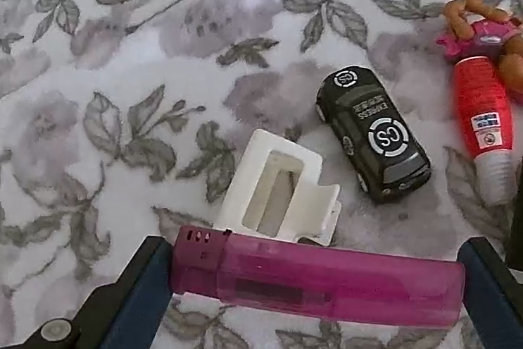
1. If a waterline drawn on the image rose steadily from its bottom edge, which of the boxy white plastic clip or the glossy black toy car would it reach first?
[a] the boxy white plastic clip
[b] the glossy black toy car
[a] the boxy white plastic clip
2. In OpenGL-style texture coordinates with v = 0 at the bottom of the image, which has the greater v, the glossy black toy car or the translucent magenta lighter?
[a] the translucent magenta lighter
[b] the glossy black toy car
[b] the glossy black toy car
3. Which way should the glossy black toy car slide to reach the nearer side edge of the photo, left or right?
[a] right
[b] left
[a] right
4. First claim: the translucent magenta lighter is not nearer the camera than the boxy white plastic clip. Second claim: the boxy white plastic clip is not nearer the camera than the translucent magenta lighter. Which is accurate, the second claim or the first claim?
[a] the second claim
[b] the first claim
[a] the second claim
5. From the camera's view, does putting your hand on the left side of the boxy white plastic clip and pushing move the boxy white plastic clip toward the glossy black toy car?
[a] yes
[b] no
[a] yes
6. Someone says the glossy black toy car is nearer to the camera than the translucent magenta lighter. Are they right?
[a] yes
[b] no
[b] no
